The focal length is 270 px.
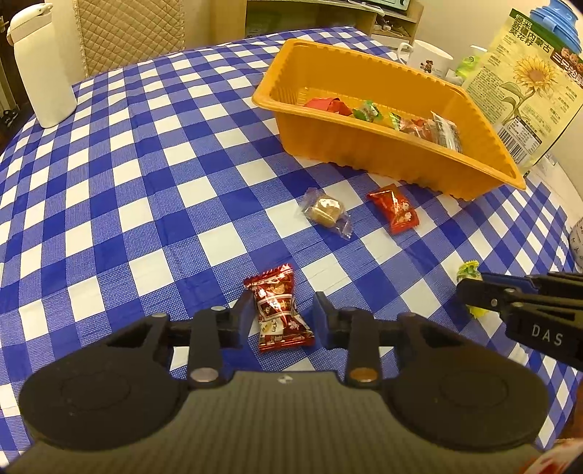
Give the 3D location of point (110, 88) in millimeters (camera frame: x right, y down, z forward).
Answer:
(-267, -219, 313)

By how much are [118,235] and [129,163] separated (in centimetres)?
8.5

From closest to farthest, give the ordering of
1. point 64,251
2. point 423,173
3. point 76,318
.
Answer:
1. point 76,318
2. point 64,251
3. point 423,173

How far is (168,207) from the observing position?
203 mm

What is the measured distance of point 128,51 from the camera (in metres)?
0.752

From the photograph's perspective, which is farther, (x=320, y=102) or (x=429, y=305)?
(x=320, y=102)

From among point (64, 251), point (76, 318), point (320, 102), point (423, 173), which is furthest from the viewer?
point (320, 102)

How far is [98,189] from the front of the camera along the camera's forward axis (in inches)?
8.09

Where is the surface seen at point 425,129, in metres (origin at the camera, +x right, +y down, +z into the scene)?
(0.180, -0.128, 0.296)

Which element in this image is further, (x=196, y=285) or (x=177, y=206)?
(x=177, y=206)

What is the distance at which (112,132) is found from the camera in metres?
0.252

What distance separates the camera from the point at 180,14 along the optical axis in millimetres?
744

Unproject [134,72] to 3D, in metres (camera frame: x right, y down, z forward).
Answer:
(-0.245, -0.259, 0.339)

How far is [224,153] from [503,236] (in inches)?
12.43

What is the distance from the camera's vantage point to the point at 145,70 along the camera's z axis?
0.343m

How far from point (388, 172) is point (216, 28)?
1141 mm

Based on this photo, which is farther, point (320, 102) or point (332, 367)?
point (320, 102)

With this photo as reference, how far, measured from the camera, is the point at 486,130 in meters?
0.246

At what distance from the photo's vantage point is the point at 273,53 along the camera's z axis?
40.3 centimetres

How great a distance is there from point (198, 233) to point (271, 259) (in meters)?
0.058

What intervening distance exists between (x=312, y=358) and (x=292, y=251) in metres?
0.077

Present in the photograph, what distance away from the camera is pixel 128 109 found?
278 mm

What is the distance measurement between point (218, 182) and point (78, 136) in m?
0.211
